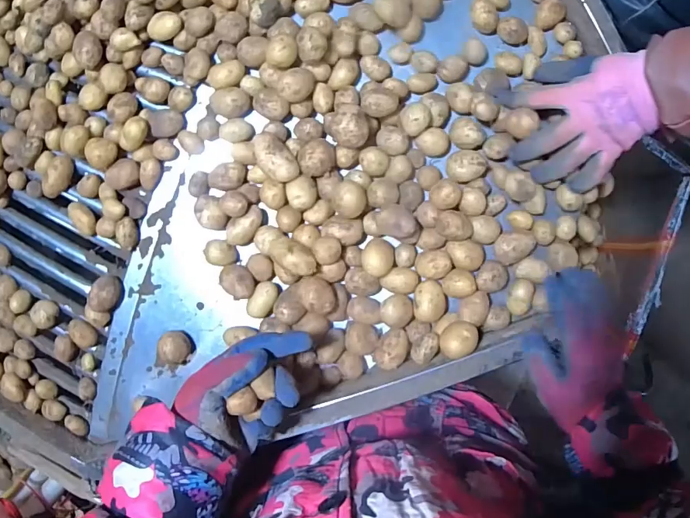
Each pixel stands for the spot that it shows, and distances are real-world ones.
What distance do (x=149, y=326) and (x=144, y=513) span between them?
8.71 inches

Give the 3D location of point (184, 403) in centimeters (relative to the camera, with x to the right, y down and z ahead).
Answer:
(-13.0, 11.3, 35.4)

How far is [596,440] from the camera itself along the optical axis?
0.345m

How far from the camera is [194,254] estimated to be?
470mm

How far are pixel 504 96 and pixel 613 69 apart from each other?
113 mm

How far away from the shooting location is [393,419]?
49.5cm

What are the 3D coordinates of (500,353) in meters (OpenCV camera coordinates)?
(0.146, 0.091, 0.433)

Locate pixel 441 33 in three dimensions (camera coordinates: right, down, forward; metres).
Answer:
(0.097, -0.243, 0.467)

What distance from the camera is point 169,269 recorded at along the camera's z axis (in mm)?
475

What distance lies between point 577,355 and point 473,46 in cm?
32.2

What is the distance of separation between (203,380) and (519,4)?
49.7cm

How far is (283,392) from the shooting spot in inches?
14.53

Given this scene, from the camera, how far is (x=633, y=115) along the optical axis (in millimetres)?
368

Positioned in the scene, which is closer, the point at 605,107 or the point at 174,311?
the point at 605,107

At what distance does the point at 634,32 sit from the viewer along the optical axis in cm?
40.1

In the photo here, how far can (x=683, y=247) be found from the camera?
1.045 metres

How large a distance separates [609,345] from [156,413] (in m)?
0.394

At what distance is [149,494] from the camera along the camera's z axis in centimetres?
30.5

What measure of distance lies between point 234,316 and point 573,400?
33.6 centimetres
